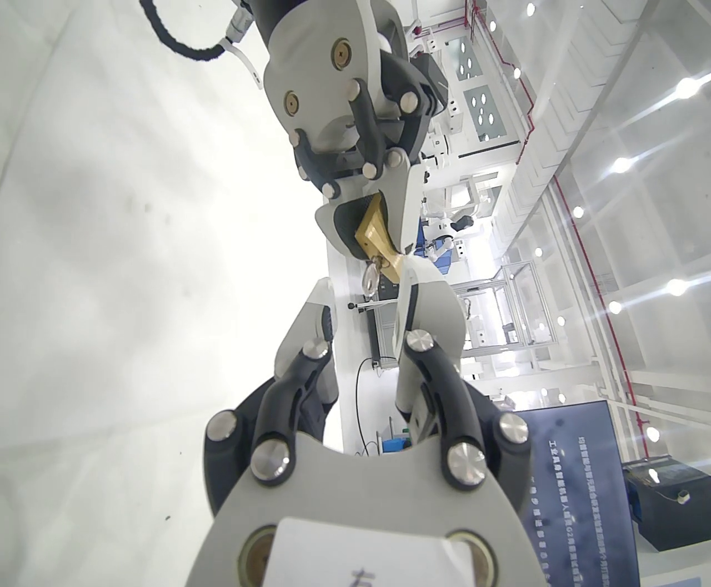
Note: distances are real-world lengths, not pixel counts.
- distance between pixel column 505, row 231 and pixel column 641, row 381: 3.60 meters
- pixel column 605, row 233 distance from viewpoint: 3.70 meters
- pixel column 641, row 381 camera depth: 3.39 meters
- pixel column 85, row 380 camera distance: 0.15 meters
